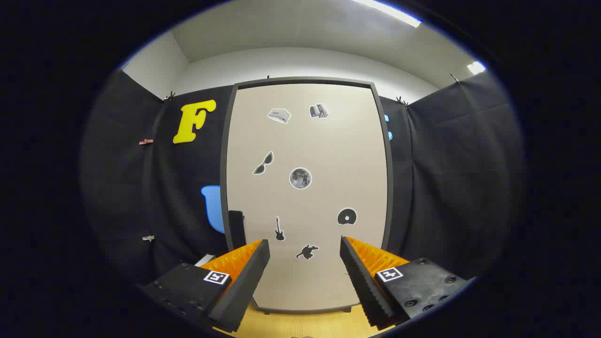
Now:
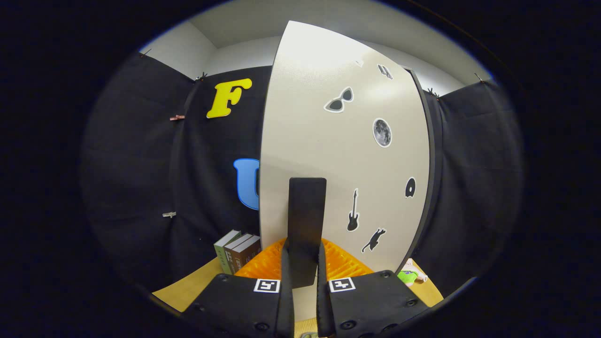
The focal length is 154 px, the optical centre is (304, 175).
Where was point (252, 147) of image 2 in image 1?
[217, 173]
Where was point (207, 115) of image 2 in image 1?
[174, 140]
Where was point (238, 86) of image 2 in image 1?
[202, 108]
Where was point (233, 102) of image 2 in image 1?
[197, 126]
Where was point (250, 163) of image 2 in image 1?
[215, 190]
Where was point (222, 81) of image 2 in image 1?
[188, 103]
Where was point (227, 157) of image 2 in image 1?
[195, 183]
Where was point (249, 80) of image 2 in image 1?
[213, 102]
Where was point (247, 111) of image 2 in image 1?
[210, 136]
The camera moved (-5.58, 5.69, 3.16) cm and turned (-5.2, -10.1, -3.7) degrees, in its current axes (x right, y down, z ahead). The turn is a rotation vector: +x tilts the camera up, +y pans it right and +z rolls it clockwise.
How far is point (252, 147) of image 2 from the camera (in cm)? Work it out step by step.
Match in image 1: (217, 173)
Lens distortion: too large to triangulate
Estimated depth ~ 69.0 cm
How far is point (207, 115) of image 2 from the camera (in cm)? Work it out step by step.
Match in image 1: (174, 140)
Lens distortion: too large to triangulate
Estimated depth ~ 68.4 cm
